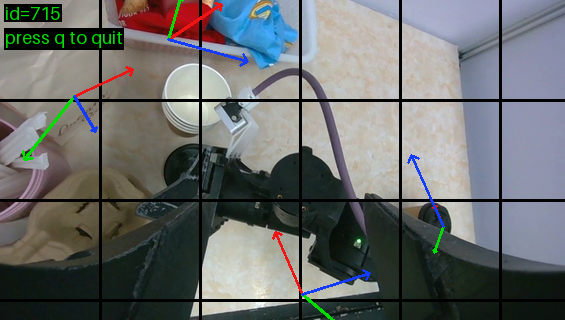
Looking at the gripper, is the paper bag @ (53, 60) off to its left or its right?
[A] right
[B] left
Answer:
[B] left
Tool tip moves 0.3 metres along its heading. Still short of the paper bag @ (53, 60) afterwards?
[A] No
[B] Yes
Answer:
[A] No
